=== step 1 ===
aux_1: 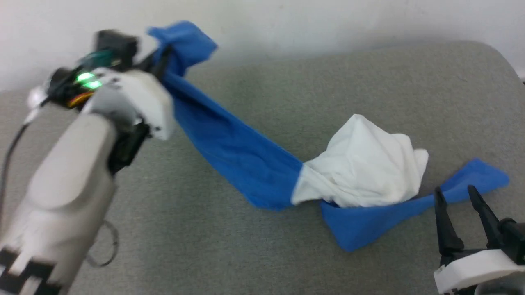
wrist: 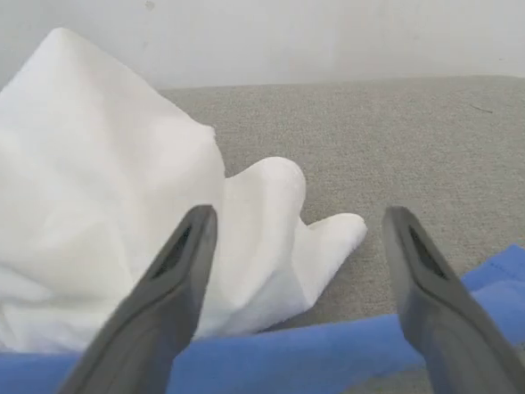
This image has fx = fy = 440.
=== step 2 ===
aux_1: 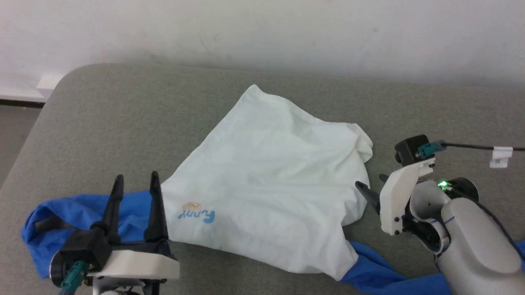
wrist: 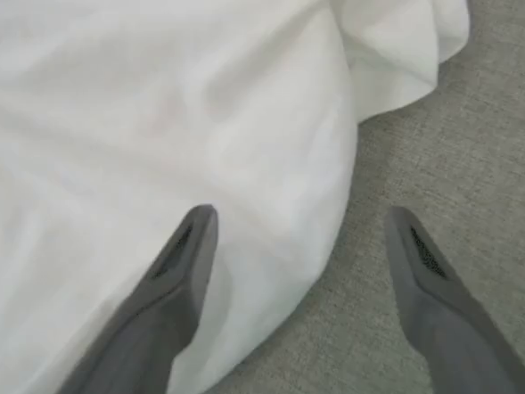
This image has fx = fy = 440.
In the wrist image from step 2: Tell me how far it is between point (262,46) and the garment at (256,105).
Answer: approx. 0.8 inches
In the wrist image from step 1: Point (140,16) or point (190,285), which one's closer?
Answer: point (190,285)
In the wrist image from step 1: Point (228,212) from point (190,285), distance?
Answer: approx. 3.8 inches
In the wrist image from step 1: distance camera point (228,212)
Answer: approx. 7.2 inches
